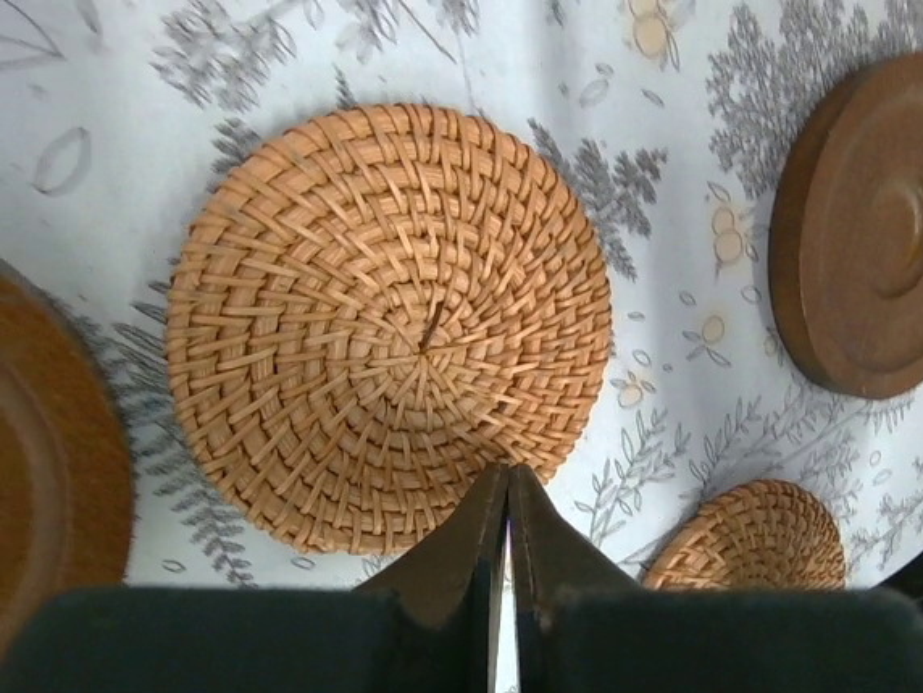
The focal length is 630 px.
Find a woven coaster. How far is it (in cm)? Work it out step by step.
Position in the image: (389, 299)
Opposite edges: (180, 419), (588, 222)
Size in pixels = sqrt((588 - 180)^2 + (419 - 222)^2) = 453 px
Real size: about 9.8 cm
Depth = focal length * real size / size in pixels = 630 * 9.8 / 453 = 13.6 cm
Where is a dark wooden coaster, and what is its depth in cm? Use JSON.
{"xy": [888, 217], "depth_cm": 19.9}
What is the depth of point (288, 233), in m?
0.120
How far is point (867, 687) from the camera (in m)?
0.031
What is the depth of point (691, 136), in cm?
16.4
